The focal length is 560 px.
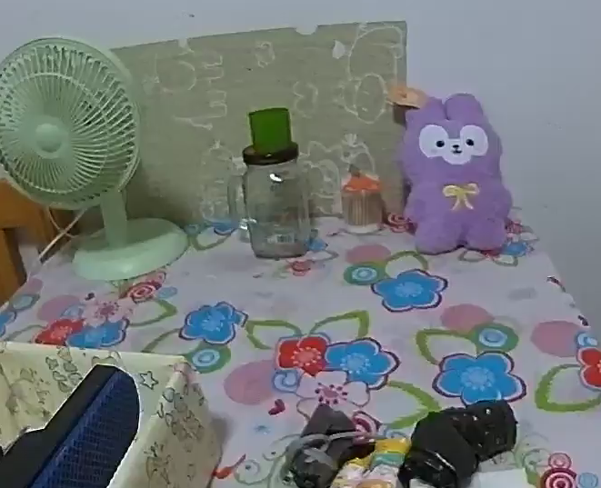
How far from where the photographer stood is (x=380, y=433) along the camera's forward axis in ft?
1.374

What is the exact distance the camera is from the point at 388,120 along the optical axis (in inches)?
30.75

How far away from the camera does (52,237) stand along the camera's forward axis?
34.40 inches

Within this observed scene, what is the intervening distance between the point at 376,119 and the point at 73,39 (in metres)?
0.431

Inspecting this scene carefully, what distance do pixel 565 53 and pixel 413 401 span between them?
558mm

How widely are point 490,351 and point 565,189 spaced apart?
41.6cm

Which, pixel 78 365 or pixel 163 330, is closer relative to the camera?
pixel 78 365

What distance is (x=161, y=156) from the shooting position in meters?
0.844

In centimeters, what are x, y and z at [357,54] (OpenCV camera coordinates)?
(7.6, -26.4, 74.7)

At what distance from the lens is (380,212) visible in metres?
0.768

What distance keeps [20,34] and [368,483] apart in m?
0.822

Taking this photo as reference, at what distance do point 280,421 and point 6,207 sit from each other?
0.672 meters

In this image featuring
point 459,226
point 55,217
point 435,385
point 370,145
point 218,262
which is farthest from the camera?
point 55,217

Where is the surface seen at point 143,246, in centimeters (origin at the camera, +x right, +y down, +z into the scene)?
(-21.9, 0.5, 76.0)

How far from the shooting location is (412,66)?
745 millimetres

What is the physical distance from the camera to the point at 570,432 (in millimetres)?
383

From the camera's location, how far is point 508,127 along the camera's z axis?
762 millimetres

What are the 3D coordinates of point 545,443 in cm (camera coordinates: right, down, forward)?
(18.2, 15.5, 37.8)

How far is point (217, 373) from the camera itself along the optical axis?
0.518m

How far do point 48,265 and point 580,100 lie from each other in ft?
2.713

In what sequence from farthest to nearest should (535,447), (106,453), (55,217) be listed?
(55,217) → (535,447) → (106,453)

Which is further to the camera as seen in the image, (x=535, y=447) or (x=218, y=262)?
(x=218, y=262)

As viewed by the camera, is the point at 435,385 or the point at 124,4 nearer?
the point at 435,385
